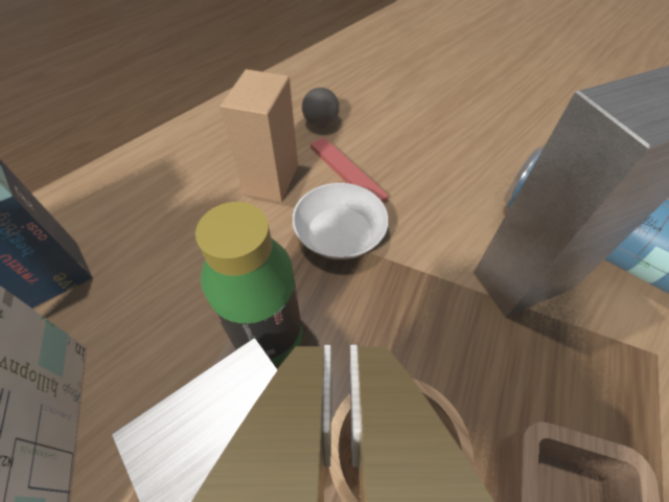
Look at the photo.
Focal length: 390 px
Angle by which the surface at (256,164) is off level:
90 degrees
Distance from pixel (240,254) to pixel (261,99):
6 inches
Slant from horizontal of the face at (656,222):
28 degrees
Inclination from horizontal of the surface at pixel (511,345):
0 degrees
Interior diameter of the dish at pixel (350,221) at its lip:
3 inches
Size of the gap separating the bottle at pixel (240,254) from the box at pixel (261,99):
4 inches
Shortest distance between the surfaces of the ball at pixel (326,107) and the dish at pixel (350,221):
3 inches
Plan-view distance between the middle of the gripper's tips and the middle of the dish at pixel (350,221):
6 inches
